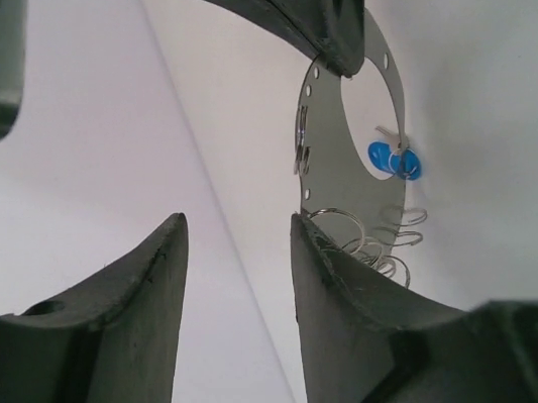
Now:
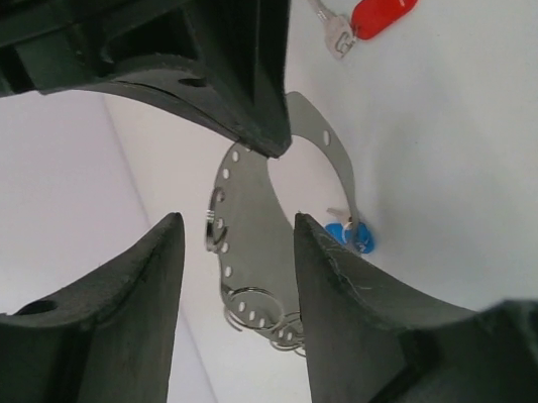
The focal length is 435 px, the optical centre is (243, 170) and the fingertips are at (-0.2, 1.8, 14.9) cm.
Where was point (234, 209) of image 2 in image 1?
[314, 131]
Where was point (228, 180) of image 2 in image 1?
[310, 98]
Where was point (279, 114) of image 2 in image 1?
[357, 29]
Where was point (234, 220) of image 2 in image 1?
[314, 142]
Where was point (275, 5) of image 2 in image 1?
out of view
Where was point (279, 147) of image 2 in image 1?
[354, 66]
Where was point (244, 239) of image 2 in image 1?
[320, 163]
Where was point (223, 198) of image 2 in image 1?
[307, 118]
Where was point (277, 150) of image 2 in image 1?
[352, 69]
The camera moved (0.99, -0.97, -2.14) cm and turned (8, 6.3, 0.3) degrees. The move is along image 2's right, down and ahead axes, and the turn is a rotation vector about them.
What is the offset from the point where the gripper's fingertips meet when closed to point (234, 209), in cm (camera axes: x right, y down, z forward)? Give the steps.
In image 1: (314, 131)
Lens distortion: small
With the camera's turn undone = (314, 131) rotated by (-8, -6.3, -0.3) degrees = (265, 192)
Shift in x = 265 - 234 = 31 px
Pixels from centre = 265 - 243 = 22 px
Depth = (focal length * move right - pixels from centre * move ahead) / shift = (435 * 0.99 - 22 * (-2.14)) / 31 = (430.65 - (-47.08)) / 31 = 477.73 / 31 = 15.4 cm
Right of the camera = (x - centre x) * depth / focal length = (234 - 243) * 15.4 / 435 = -0.3 cm
Down from the camera = (y - centre y) * depth / focal length = (209 - 170) * 15.4 / 435 = 1.4 cm
Offset = (right, down, depth) - fingertips = (-0.3, 1.4, 15.4) - (-0.2, 1.8, 14.9) = (-0.1, -0.4, 0.5) cm
Is that point where the fingertips would close? maybe
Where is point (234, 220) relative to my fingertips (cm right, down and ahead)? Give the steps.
In image 1: (314, 142)
Lens distortion: small
With the camera's turn undone = (314, 142) rotated by (-8, -6.3, -0.3) degrees = (266, 203)
Shift in x = 266 - 234 = 32 px
Pixels from centre = 266 - 243 = 23 px
Depth = (focal length * move right - pixels from centre * move ahead) / shift = (435 * 0.99 - 23 * (-2.14)) / 32 = (430.65 - (-49.22)) / 32 = 479.87 / 32 = 15.0 cm
Right of the camera = (x - centre x) * depth / focal length = (234 - 243) * 15.0 / 435 = -0.3 cm
Down from the camera = (y - centre y) * depth / focal length = (220 - 170) * 15.0 / 435 = 1.7 cm
Offset = (right, down, depth) - fingertips = (-0.3, 1.7, 15.0) - (-0.2, 1.8, 14.9) = (-0.1, -0.1, 0.1) cm
Is that point where the fingertips would close? yes
